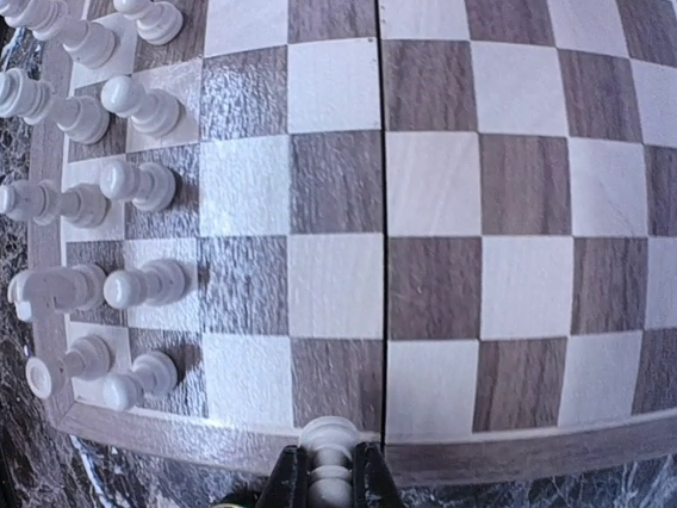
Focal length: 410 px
Q: ok so point (x=227, y=484) and point (x=423, y=194), which one is further away from the camera in this shot
A: Point (x=227, y=484).
Q: Range to the board @ (x=529, y=206)?
A: 11.2 cm.
Q: Which is closer to the camera if you compare point (x=66, y=507) and point (x=453, y=477)?
A: Point (x=453, y=477).
Q: Now find how far point (x=227, y=484) is from point (x=484, y=332).
A: 12.6 cm.
Q: Estimate depth: point (x=627, y=290).
A: 10.9 cm.
Q: Could you estimate how far point (x=484, y=332) is from the camera?
A: 11.4 cm.
Q: In this picture, how far from the camera is point (x=571, y=156)?
A: 11.0 cm.
